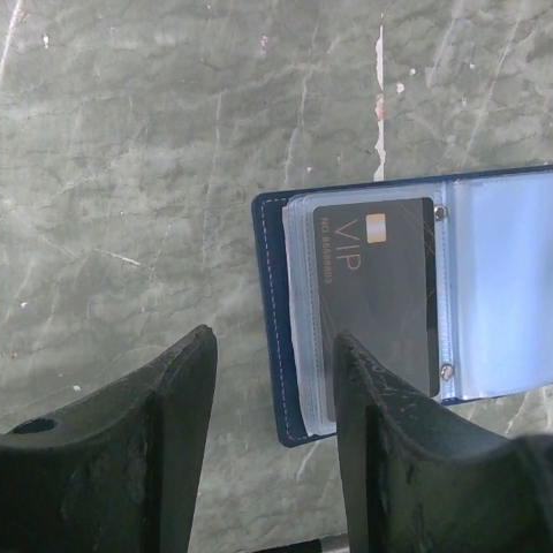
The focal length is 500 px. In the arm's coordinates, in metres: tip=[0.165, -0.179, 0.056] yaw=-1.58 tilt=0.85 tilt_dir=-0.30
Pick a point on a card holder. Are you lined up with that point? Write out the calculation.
Card holder: pixel (520, 267)
Spot straight below the gripper: (238, 313)
Error right in the picture ≈ 0.121 m
Error up in the picture ≈ 0.018 m
Picture right, in the arm's axes = (cos(yaw), sin(yaw)) = (cos(-1.58), sin(-1.58)) = (-0.009, -1.000)
Picture up, in the arm's axes = (-sin(yaw), cos(yaw)) = (1.000, -0.009)
Move = error right × picture right + error up × picture up = 0.121 × (-0.009, -1.000) + 0.018 × (1.000, -0.009) = (0.017, -0.121) m
Goal = tip + move = (0.165, -0.179) + (0.017, -0.121) = (0.182, -0.300) m
Distance to move = √(0.017² + (-0.121)²) = 0.122 m
Lined up (within 0.02 m)? 0.122 ≥ 0.02, so no
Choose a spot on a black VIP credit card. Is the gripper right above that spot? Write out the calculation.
Black VIP credit card: pixel (375, 236)
Spot straight below the gripper: (238, 313)
Error right in the picture ≈ 0.051 m
Error up in the picture ≈ 0.031 m
Picture right, in the arm's axes = (cos(yaw), sin(yaw)) = (cos(-1.58), sin(-1.58)) = (-0.009, -1.000)
Picture up, in the arm's axes = (-sin(yaw), cos(yaw)) = (1.000, -0.009)
Move = error right × picture right + error up × picture up = 0.051 × (-0.009, -1.000) + 0.031 × (1.000, -0.009) = (0.031, -0.051) m
Goal = tip + move = (0.165, -0.179) + (0.031, -0.051) = (0.196, -0.230) m
Distance to move = √(0.031² + (-0.051)²) = 0.060 m
Lined up (within 0.02 m)? 0.060 ≥ 0.02, so no
